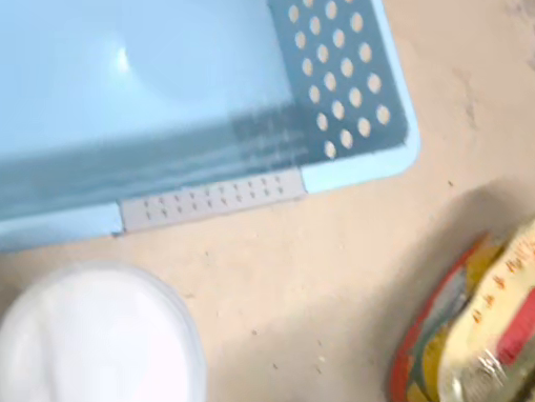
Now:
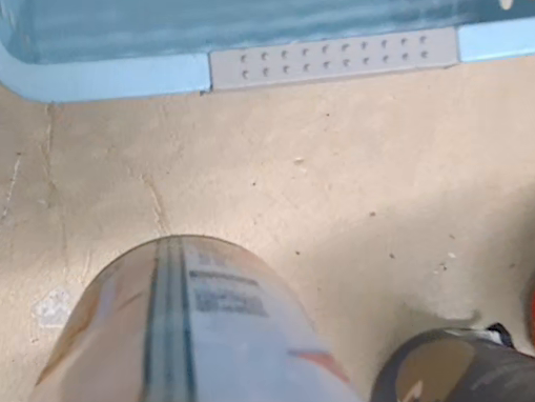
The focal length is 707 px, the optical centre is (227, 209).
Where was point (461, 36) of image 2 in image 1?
[304, 174]
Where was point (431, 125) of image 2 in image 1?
[289, 254]
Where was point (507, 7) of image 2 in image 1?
[331, 155]
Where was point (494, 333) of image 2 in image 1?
out of view
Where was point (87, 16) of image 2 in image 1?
out of view
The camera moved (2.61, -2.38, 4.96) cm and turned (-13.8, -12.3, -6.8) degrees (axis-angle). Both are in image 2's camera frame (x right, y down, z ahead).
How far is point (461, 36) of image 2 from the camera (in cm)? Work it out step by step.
In image 1: (304, 174)
Lens distortion: small, but non-square pixels can throw off triangulation
Depth by eye: about 21.8 cm
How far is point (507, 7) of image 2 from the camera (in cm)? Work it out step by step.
In image 1: (331, 155)
Lens distortion: small, but non-square pixels can throw off triangulation
Depth by eye: about 28.6 cm
